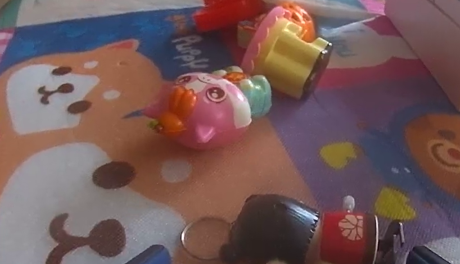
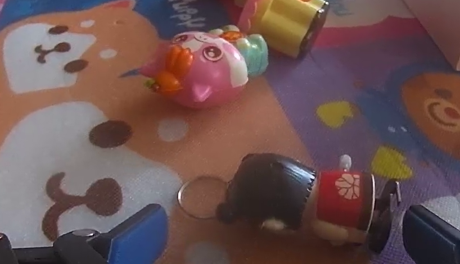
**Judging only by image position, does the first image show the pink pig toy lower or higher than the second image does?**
lower

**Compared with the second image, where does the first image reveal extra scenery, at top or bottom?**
top

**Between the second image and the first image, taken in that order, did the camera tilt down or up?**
up

